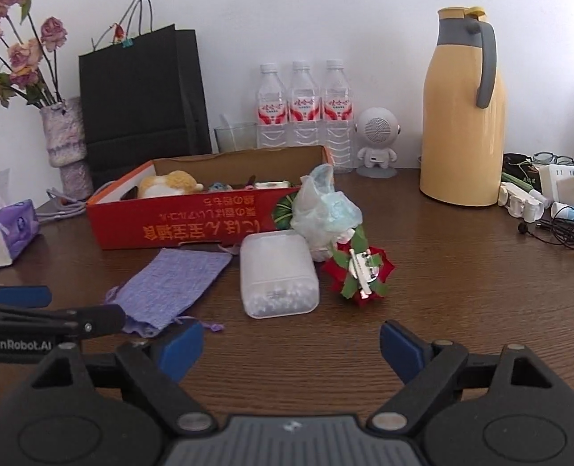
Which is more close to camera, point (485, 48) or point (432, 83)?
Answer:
point (485, 48)
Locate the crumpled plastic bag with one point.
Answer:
(326, 210)
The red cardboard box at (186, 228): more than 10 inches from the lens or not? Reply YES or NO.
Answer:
YES
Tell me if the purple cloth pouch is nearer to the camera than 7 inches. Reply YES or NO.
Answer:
NO
